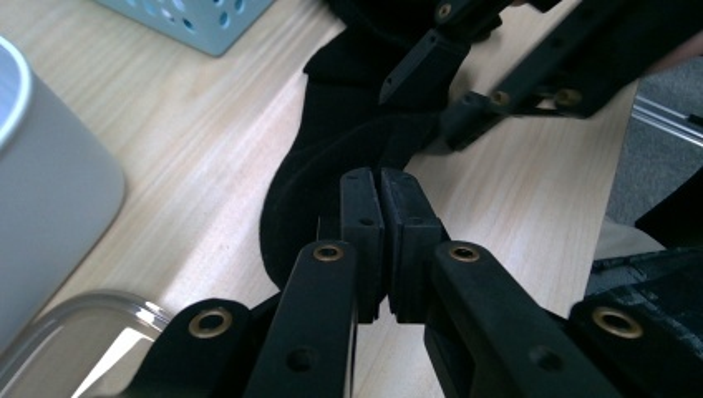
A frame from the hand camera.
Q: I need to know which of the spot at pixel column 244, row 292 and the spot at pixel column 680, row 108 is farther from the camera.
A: That would be the spot at pixel column 680, row 108.
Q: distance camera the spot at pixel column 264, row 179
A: Around 19.6 cm.
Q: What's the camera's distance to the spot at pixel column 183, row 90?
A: I'd estimate 21.7 cm.
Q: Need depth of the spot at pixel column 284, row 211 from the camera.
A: The depth is 17.3 cm.
